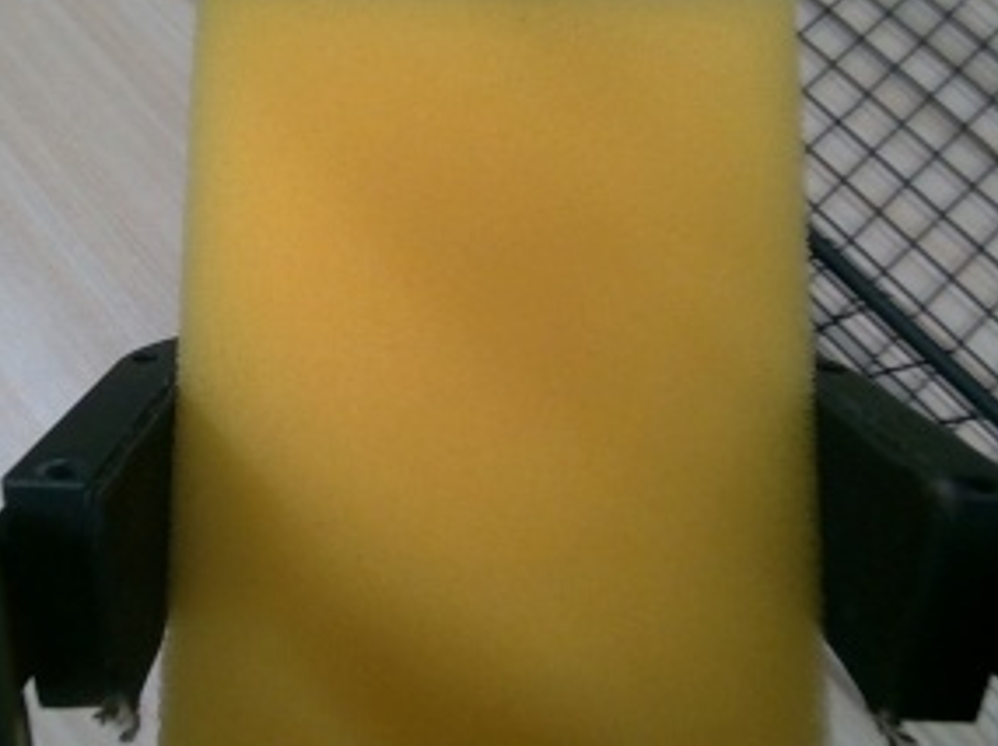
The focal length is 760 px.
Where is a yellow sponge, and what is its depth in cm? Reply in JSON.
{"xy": [499, 344], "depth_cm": 7.7}
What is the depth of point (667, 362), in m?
0.077
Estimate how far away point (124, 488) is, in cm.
6.8
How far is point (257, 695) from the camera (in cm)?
7.5
